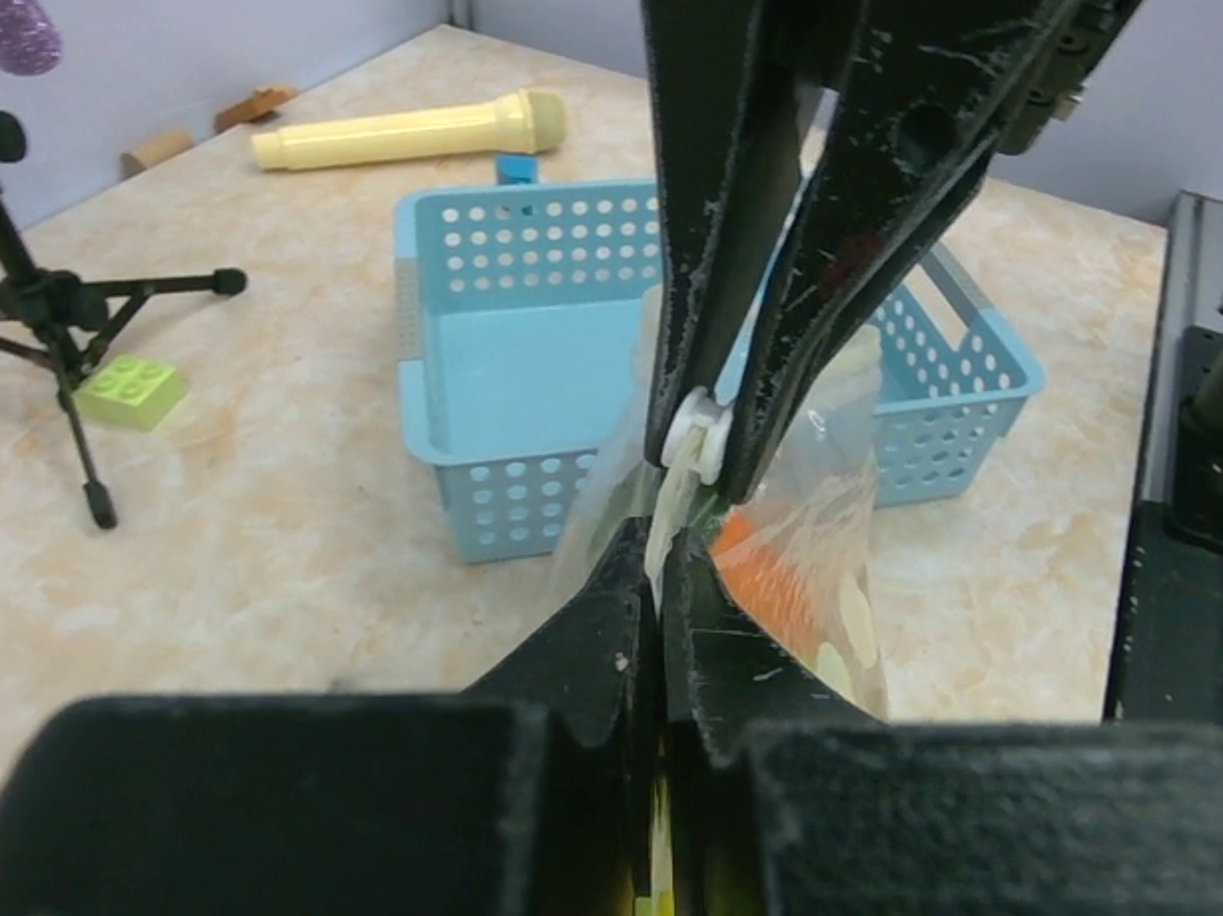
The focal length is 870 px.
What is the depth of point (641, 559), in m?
0.122
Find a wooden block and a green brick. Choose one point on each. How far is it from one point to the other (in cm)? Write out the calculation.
Wooden block: pixel (272, 96), depth ≈ 70.8 cm
Green brick: pixel (130, 396), depth ≈ 44.5 cm
Difference across the image ≈ 26.4 cm
Depth difference = 70.8 - 44.5 = 26.3 cm
Straight-line distance = sqrt(difference across the image^2 + depth difference^2) = sqrt(26.4^2 + 26.3^2) = 37.3 cm
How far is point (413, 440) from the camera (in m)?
0.350
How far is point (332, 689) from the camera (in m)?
0.362
